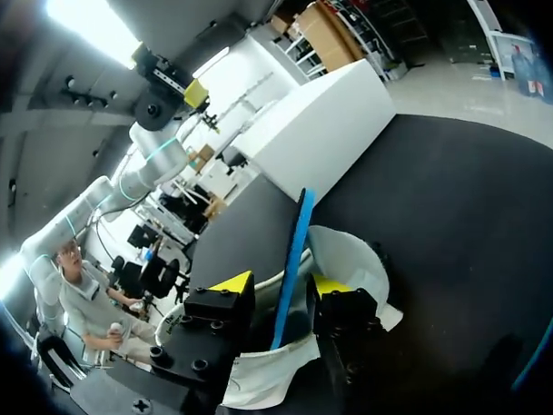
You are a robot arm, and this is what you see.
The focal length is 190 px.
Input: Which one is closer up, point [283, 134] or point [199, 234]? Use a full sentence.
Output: Looking at point [283, 134] and point [199, 234], the camera sits closer to point [283, 134].
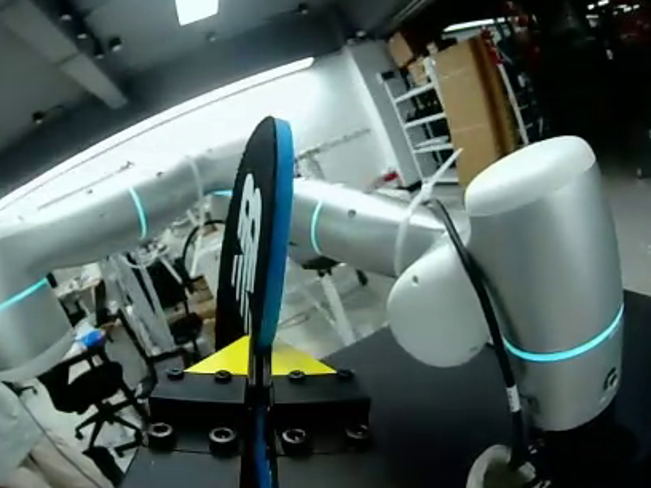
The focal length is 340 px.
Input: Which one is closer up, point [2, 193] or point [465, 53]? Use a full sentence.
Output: Looking at point [2, 193] and point [465, 53], the camera sits closer to point [465, 53].
